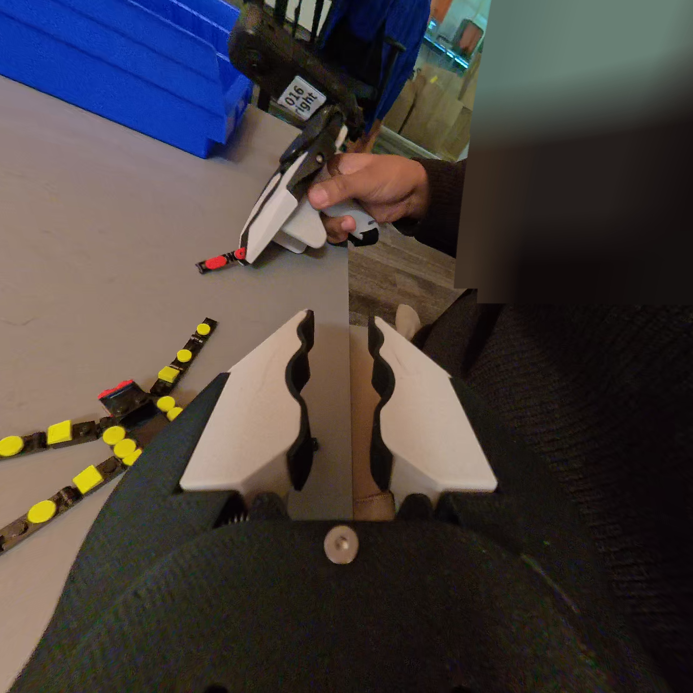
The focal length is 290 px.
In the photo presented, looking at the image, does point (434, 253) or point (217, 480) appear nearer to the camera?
point (217, 480)

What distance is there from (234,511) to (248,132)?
499 mm

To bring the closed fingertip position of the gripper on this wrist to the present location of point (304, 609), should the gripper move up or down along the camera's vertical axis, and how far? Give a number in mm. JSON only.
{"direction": "down", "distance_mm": 53}

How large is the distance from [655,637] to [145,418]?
24.6cm

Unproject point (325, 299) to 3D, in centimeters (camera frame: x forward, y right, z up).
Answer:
(27.7, -2.0, 4.4)

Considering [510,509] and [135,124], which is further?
[135,124]

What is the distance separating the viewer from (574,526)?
5.6 centimetres

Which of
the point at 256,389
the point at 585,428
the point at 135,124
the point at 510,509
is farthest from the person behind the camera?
the point at 135,124

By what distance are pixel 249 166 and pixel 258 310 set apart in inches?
9.26

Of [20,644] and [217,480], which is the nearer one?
[217,480]

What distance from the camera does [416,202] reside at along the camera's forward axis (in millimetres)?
318

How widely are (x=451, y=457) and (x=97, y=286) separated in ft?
0.767

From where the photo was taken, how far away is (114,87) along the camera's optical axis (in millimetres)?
273

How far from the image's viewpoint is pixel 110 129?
0.289 metres

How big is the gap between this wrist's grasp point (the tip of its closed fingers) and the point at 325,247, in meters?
0.199

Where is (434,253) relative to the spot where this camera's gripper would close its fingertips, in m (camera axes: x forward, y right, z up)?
(2.008, 0.650, 0.676)

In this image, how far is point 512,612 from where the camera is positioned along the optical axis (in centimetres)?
4.3

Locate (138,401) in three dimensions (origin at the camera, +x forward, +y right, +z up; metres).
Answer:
(0.141, -0.101, -0.026)

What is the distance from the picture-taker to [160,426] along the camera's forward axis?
139 mm

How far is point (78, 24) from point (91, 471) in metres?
0.355

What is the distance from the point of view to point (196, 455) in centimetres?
6.9

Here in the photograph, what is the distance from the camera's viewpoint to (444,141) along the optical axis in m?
3.805

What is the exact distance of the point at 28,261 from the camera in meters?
0.182

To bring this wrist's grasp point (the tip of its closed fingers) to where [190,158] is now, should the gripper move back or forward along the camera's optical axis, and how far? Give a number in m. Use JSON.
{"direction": "forward", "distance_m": 0.165}

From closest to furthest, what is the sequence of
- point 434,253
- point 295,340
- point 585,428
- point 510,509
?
point 510,509 → point 295,340 → point 585,428 → point 434,253

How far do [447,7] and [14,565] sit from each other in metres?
5.834

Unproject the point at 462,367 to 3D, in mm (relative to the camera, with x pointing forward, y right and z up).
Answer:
(251, 100, -18)
